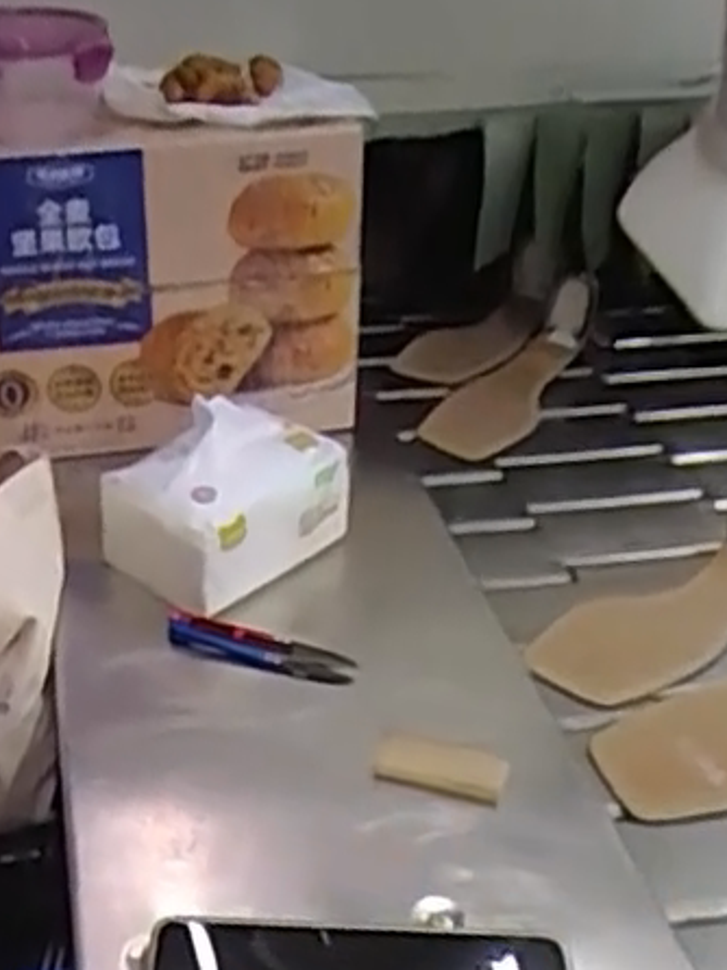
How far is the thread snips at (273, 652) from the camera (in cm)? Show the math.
Endpoints: (167, 625), (353, 676)
Physical size ≈ 10.5 cm
Size in the image = √((353 - 167)² + (676 - 625)²) = 193 px
Focal length ≈ 1250 px
Distance from the camera = focal length · physical size / size in the image = 1250 · 10.5 / 193 = 68.0 cm
